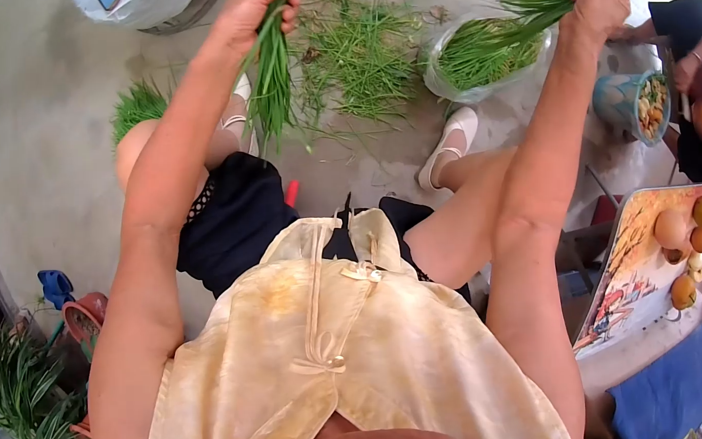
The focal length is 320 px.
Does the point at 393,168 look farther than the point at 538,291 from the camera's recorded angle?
Yes

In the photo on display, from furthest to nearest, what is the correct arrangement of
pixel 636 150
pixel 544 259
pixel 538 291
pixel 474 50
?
pixel 636 150 → pixel 474 50 → pixel 544 259 → pixel 538 291

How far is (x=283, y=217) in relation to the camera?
1.705ft

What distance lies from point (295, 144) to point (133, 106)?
0.48 meters

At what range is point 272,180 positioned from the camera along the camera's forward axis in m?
0.55

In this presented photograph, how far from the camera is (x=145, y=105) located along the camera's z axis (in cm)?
67.9

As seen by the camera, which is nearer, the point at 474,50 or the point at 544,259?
the point at 544,259

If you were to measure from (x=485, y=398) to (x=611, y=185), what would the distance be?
1149 millimetres

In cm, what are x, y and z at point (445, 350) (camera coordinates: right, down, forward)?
(7.6, 11.1, 23.8)

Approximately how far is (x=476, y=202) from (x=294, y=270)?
0.870 feet

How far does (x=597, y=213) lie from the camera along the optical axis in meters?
0.98

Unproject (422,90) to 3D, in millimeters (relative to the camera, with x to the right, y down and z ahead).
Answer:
(185, -335, 759)

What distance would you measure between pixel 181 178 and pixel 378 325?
0.808 feet

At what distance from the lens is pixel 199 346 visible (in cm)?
21.3

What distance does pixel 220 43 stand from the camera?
0.24 metres

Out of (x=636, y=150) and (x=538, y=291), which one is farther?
(x=636, y=150)

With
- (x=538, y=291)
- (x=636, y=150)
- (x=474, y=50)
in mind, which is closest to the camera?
(x=538, y=291)

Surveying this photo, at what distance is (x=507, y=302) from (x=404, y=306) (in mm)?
99

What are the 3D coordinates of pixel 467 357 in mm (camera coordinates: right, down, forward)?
(92, 115, 227)

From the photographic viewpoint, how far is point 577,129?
26.3cm

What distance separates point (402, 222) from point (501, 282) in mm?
308

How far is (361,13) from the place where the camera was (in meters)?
0.66

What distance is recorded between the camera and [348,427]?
0.17 metres
